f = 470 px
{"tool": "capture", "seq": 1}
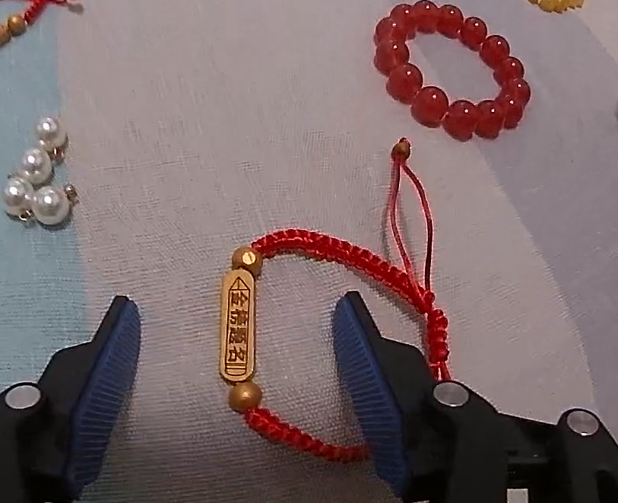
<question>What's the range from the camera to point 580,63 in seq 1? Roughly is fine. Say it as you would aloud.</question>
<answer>Twenty-one centimetres.</answer>
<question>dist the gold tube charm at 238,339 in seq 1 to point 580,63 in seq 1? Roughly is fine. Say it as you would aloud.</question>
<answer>Twenty-three centimetres.</answer>
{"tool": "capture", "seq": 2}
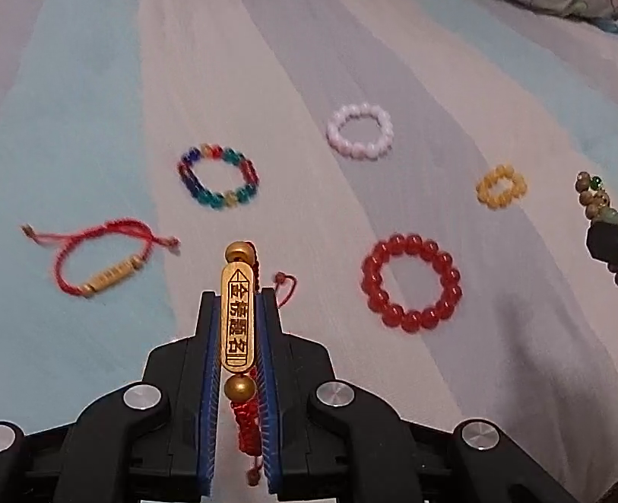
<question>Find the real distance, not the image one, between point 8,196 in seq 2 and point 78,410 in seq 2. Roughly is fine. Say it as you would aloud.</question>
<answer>Eighteen centimetres.</answer>
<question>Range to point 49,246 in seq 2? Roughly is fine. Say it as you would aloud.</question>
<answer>Twenty-eight centimetres.</answer>
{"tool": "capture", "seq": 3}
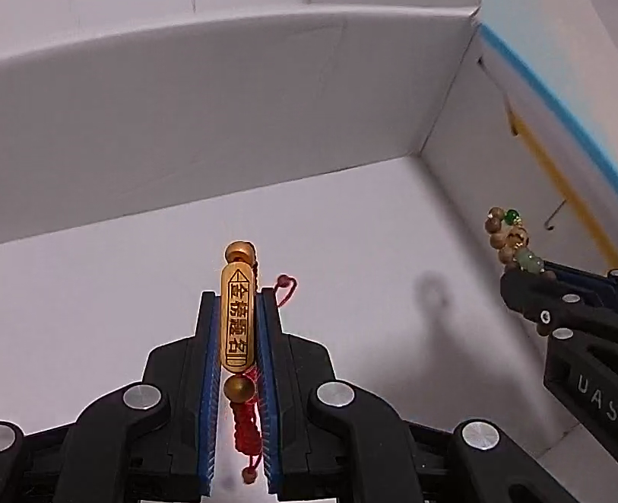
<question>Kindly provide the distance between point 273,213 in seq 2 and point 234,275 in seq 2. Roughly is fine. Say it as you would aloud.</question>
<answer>Twenty-two centimetres.</answer>
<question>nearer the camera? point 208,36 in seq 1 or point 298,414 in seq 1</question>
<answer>Point 298,414 in seq 1.</answer>
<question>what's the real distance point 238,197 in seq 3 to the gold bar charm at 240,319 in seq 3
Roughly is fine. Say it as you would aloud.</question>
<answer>Seventeen centimetres.</answer>
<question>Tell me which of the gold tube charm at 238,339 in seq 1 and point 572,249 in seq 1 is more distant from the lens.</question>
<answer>Point 572,249 in seq 1.</answer>
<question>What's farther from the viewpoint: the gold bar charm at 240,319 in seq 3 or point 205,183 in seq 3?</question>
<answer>Point 205,183 in seq 3.</answer>
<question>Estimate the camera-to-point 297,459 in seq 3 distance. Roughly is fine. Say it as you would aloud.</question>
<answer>Seven centimetres.</answer>
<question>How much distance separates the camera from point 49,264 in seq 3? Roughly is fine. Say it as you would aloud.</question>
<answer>Twenty-three centimetres.</answer>
